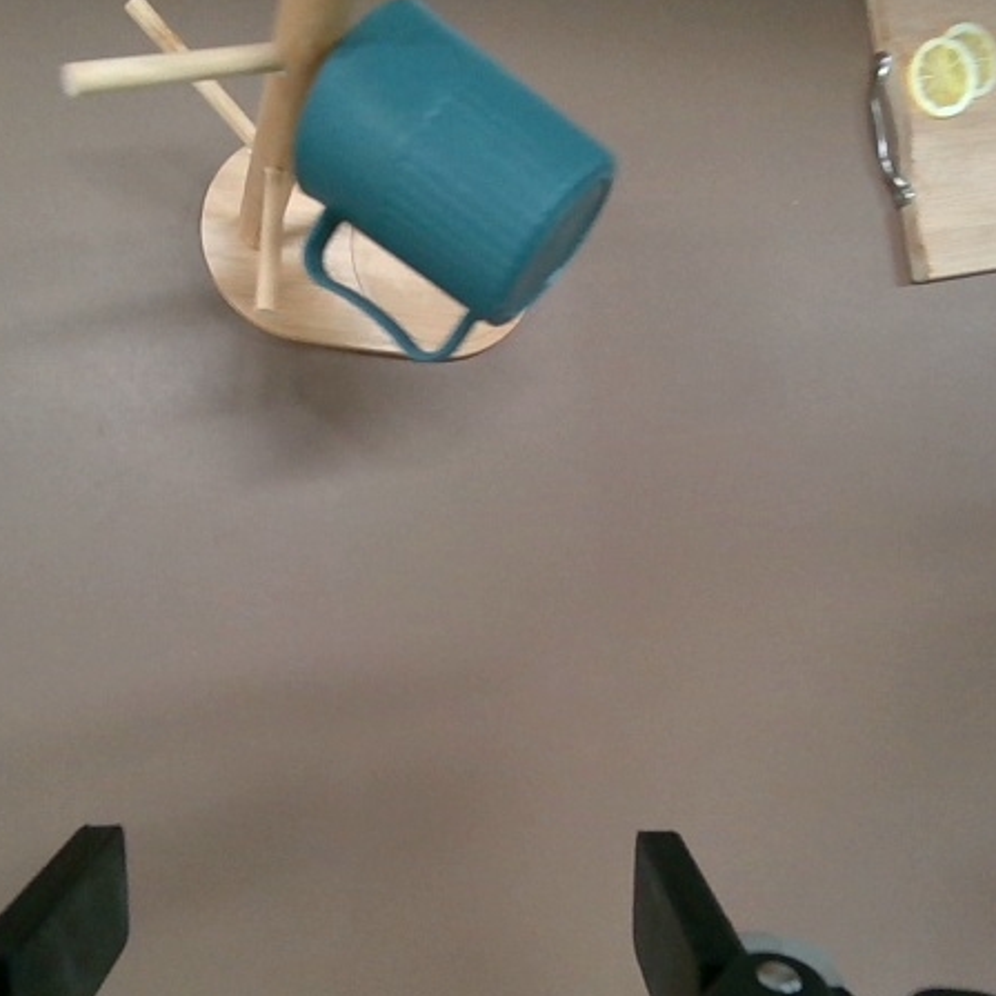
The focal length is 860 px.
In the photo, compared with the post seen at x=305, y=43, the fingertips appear lower.
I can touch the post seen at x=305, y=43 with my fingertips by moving 1 inch left, 8 inches up and 6 inches forward.
